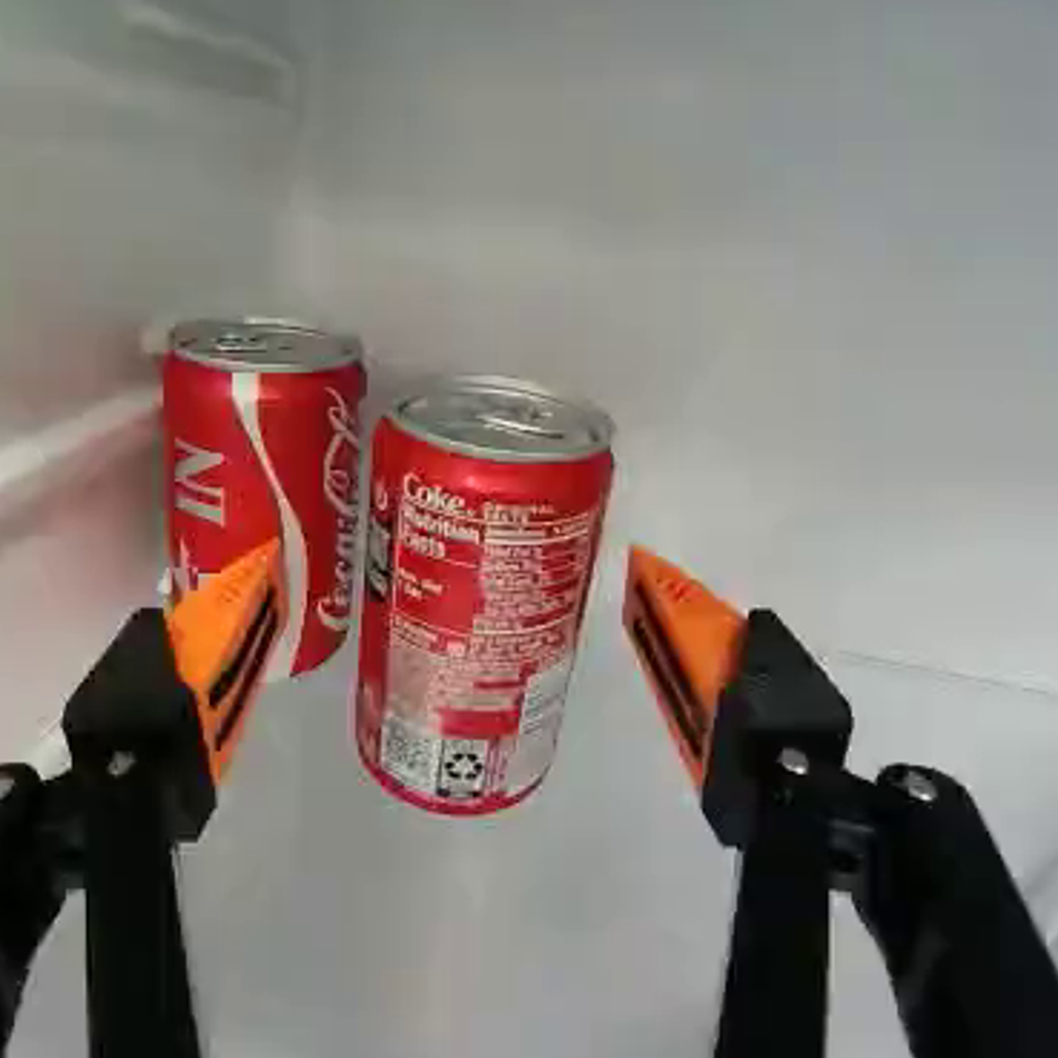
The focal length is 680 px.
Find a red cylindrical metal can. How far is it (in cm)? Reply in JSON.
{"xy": [488, 468], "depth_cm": 14.2}
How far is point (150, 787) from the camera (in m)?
0.11
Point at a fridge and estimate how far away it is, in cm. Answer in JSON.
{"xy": [844, 101], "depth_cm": 21.9}
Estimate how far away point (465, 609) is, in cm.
15.3
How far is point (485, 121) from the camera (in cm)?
24.3
